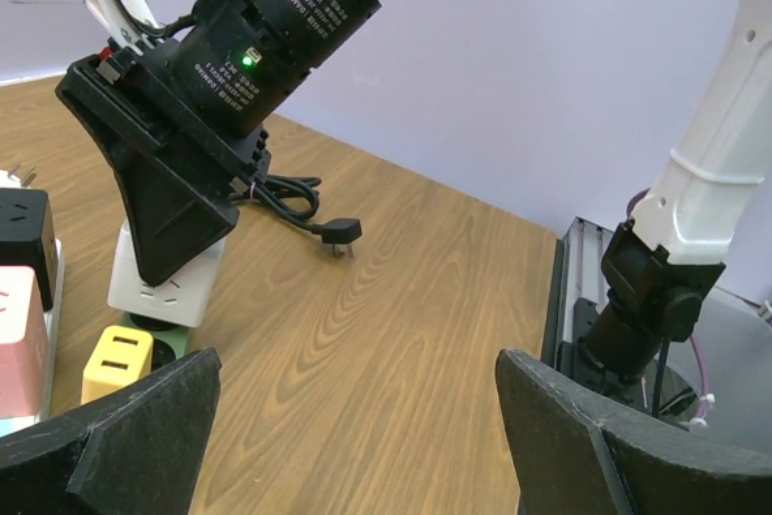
The horizontal offset in the image from the tool tip to the pink cube is 178 mm left.
The horizontal offset in the image from the tool tip to the yellow USB plug is 127 mm left.
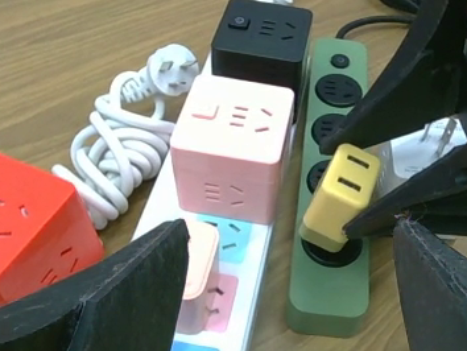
The horizontal offset in the image from the tool tip to the green power strip is 16 mm right.
The horizontal offset in the image from the tool tip to the red cube is 130 mm left.
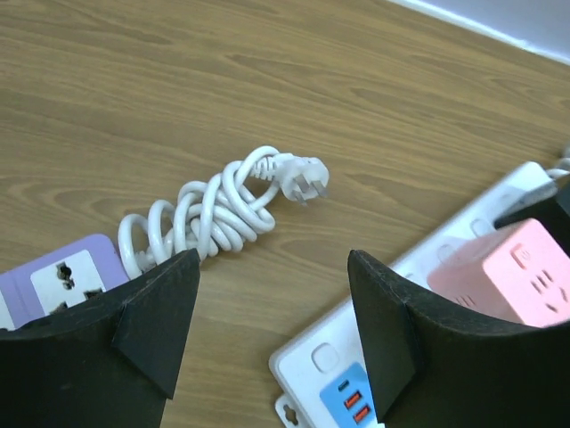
The horizontal offset in the image from the tool tip to the purple power strip is 139 mm left.
